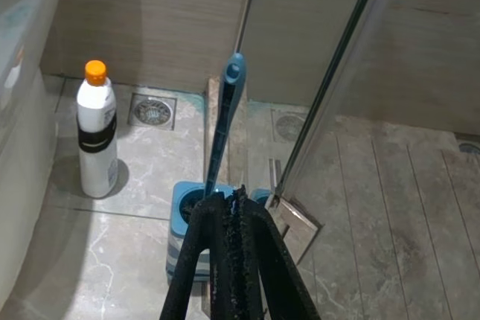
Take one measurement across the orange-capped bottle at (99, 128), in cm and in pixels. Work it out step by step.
Physical size ≈ 6.0 cm
Endpoints: (77, 129), (116, 128)
Size in the image = √((116 − 77)² + (129 − 128)²) = 39 px
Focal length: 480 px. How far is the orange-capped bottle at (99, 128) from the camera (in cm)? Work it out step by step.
Depth = focal length × physical size / size in the image = 480 × 6.0 / 39 = 73.8 cm
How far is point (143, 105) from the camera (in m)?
0.98
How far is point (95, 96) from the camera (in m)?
0.66
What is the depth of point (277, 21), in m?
0.83
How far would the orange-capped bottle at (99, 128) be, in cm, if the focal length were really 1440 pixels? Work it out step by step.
Depth = focal length × physical size / size in the image = 1440 × 6.0 / 39 = 221.5 cm
